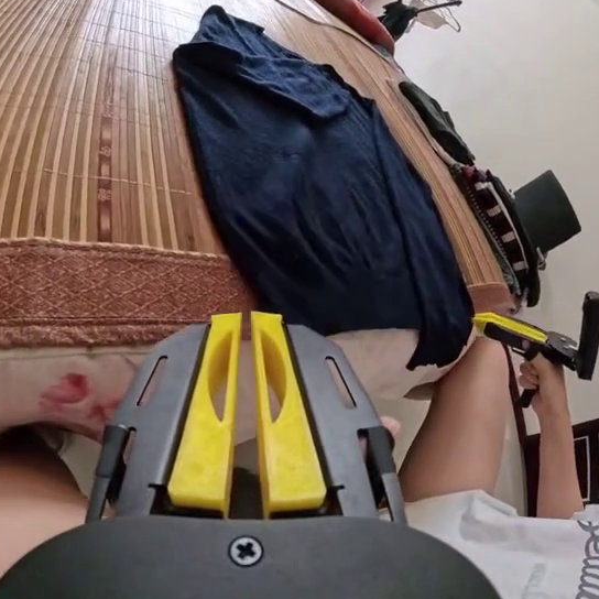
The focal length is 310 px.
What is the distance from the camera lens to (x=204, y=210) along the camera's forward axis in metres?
0.33

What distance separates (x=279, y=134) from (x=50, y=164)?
0.34 meters

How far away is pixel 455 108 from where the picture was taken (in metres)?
3.62

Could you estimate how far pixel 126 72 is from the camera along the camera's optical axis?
0.34 m

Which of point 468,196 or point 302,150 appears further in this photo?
point 468,196

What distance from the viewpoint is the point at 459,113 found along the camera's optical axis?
11.774 ft

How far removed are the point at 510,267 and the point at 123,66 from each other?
137.7 centimetres

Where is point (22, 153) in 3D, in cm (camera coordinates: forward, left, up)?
(21.2, 27.1, 15.7)

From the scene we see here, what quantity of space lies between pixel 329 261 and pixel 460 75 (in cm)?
485.5

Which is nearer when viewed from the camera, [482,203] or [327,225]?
[327,225]

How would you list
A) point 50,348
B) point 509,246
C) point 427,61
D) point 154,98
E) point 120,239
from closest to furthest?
point 50,348, point 120,239, point 154,98, point 509,246, point 427,61

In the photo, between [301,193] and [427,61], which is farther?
[427,61]

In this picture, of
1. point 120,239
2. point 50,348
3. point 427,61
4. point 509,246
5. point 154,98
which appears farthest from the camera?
point 427,61

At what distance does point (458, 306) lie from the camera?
672 millimetres

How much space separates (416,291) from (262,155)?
0.36 metres

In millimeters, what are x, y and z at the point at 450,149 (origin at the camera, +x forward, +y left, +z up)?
(1242, -698, 666)

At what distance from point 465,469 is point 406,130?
1.04 meters

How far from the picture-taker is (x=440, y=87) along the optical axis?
3695 millimetres

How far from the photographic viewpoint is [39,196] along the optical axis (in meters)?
0.21

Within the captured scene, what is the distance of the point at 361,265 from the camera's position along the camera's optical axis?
0.47 m

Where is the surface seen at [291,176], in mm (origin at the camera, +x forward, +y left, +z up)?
(424, 8, 174)

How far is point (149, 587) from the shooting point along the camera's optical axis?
34mm

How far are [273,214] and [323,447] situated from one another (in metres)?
0.34
